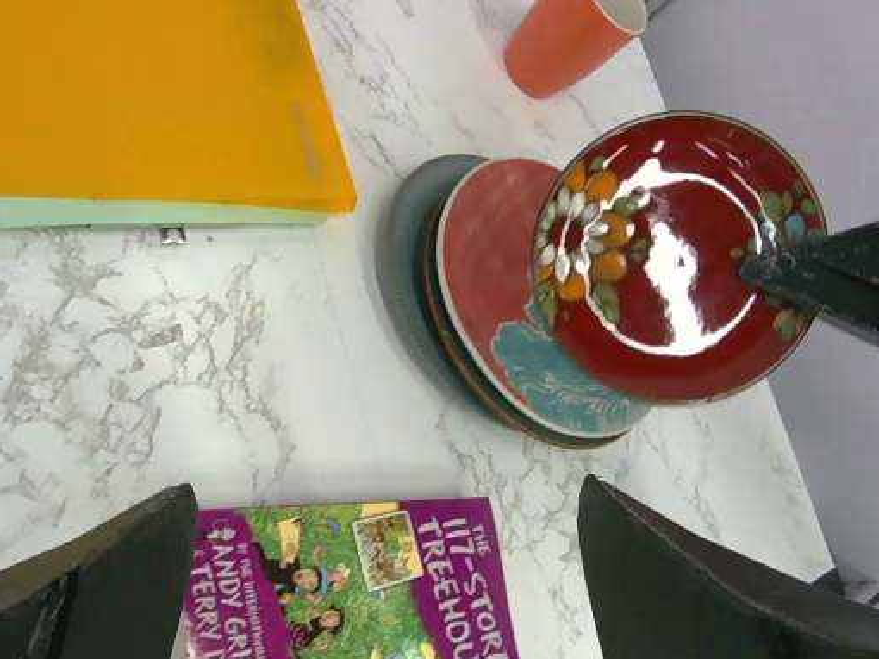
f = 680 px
Input: Out of the plate seen at <648, 225> and the purple book seen at <350, 630>, which is closer to the end effector?
(A) the plate (B) the purple book
Output: B
Input: For the orange folder seen at <90, 99>, what's the left/right correction for the gripper?
(A) 6.3 inches right (B) 6.3 inches left
Output: B
Input: Project the fingertip-to-orange folder seen at <90, 99> vector onto the approach axis: how long is it?
(A) 11.1 inches (B) 6.7 inches
Output: A
